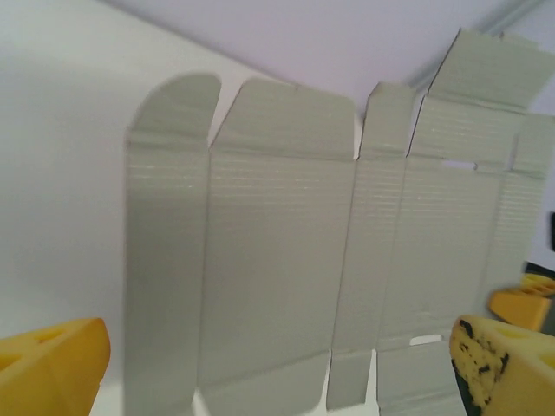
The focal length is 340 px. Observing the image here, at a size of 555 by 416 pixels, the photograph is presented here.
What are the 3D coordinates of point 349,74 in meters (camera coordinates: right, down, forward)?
(0.165, -0.291, 0.741)

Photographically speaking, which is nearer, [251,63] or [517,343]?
[517,343]

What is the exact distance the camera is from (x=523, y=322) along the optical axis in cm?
28.8

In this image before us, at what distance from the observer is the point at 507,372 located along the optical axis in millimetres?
71

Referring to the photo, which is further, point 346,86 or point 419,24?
point 346,86

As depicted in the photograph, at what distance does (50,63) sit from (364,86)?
2.146 ft

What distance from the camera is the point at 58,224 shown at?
27.4cm

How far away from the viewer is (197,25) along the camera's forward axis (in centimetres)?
52.0

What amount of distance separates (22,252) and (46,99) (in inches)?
6.13

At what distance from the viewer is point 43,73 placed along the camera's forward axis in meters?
0.330

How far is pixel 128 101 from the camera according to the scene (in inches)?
15.16

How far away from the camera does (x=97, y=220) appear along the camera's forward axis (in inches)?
11.69

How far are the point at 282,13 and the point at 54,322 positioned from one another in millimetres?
521

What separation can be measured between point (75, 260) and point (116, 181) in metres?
0.090

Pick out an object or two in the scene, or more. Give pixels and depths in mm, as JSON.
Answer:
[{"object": "back wall", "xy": [348, 35], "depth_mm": 622}]

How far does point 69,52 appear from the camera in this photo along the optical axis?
1.192ft

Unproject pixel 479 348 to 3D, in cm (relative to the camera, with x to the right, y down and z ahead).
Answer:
(4.9, 3.4, 8.1)
